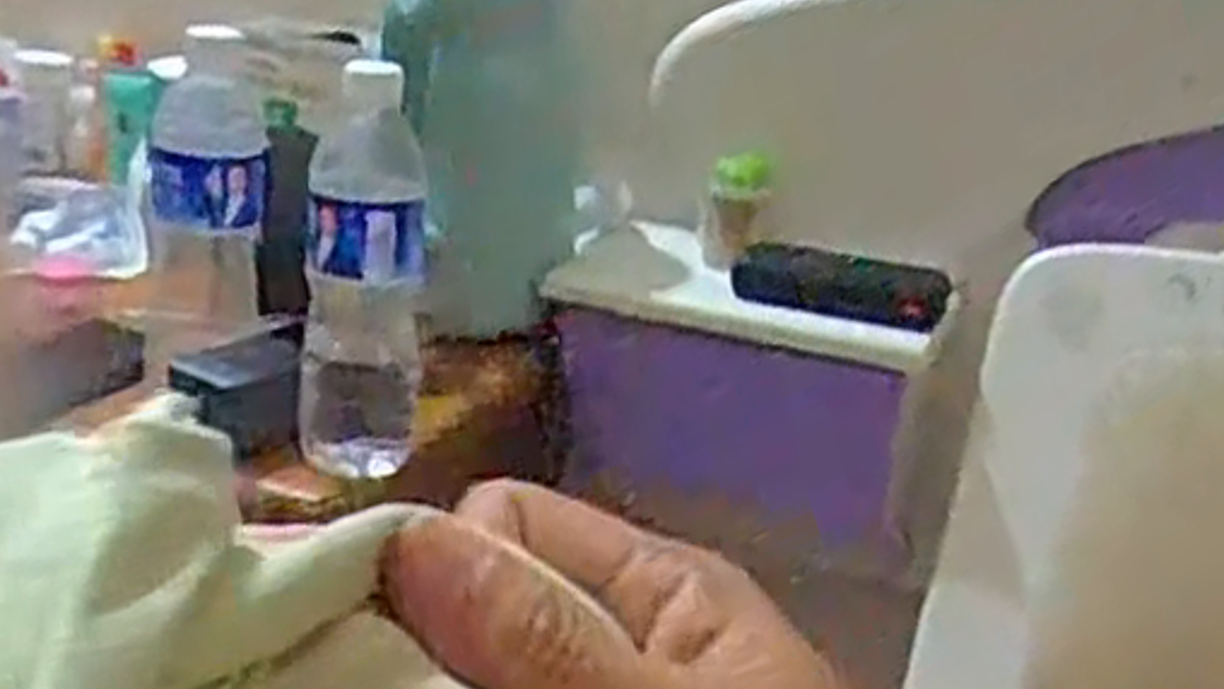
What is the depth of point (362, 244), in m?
0.851
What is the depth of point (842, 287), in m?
1.061
